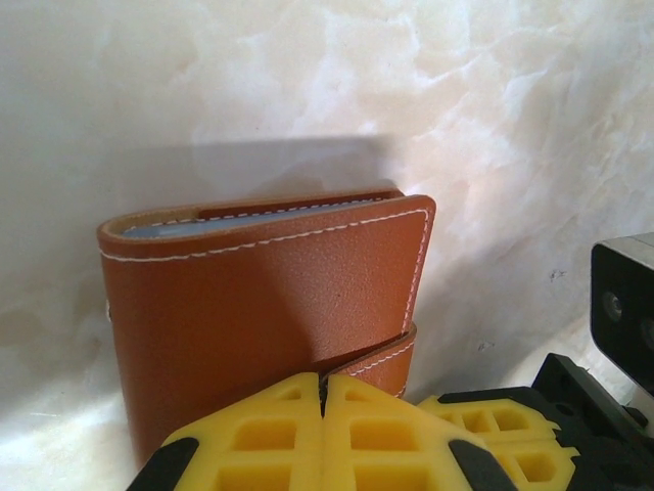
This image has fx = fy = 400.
Input: How far apart are the point at column 16, row 363 and the point at column 593, row 110 in real space, point to point? Reply in plain English.
Output: In the real scene, the point at column 16, row 363 and the point at column 593, row 110 are separated by 7.9 inches, point to point.
Input: What's the camera's distance to the point at column 99, row 281? Reply in plain English.
Output: Relative to the camera, the point at column 99, row 281 sits at a depth of 3.1 inches.
Input: how far between the point at column 165, row 306 and the point at column 351, row 291
Reply in plain English.
Output: The distance of the point at column 165, row 306 from the point at column 351, row 291 is about 1.6 inches.
Input: Between the point at column 16, row 363 and the point at column 593, row 110, which is further from where the shot was taken? Reply in plain English.
Output: As for the point at column 593, row 110 and the point at column 16, row 363, the farther away is the point at column 593, row 110.
Input: Please tell me whether the point at column 131, row 355 or the point at column 351, row 291 is farther from the camera. Reply in plain English.
Output: Between the point at column 131, row 355 and the point at column 351, row 291, the one lying at greater depth is the point at column 351, row 291.
